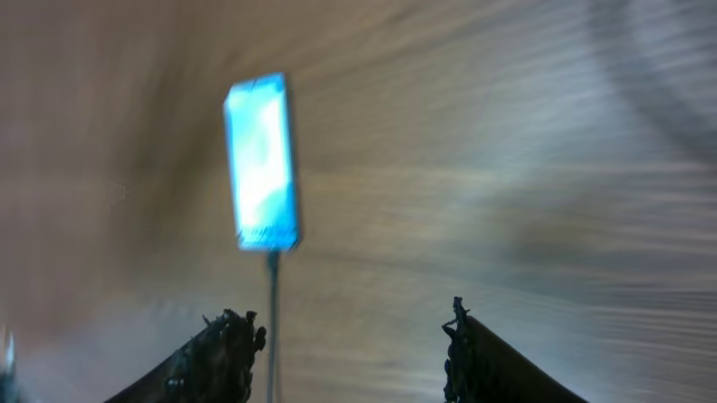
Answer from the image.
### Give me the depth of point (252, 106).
13.6 inches

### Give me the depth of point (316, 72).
12.5 inches

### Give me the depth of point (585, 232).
9.1 inches

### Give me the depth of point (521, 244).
9.9 inches

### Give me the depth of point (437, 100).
10.6 inches

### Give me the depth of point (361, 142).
12.0 inches

